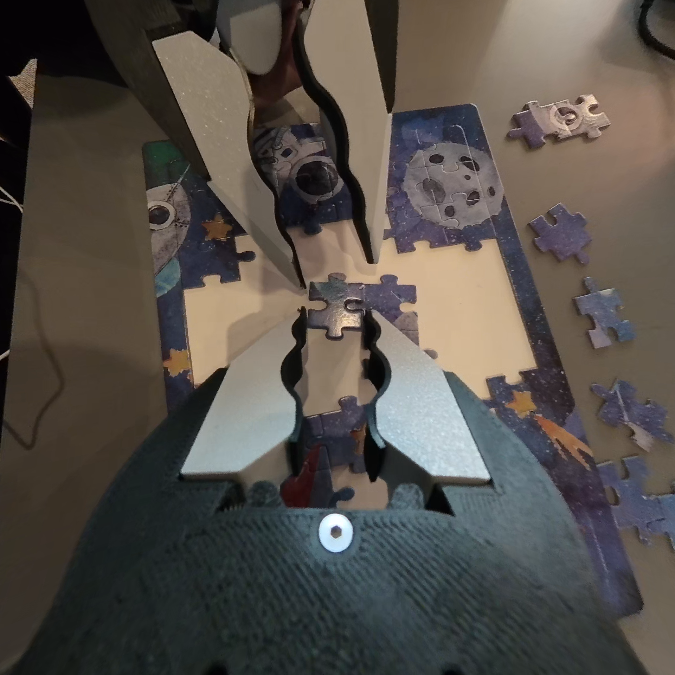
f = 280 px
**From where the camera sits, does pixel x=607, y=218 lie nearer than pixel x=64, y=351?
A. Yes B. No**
B

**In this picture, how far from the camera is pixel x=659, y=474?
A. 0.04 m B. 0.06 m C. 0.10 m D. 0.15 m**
D

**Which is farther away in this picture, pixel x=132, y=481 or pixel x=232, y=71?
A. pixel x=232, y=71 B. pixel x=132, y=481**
A

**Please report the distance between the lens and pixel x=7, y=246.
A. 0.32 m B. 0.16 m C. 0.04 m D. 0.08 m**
B

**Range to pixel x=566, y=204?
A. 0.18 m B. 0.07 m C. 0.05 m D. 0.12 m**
A

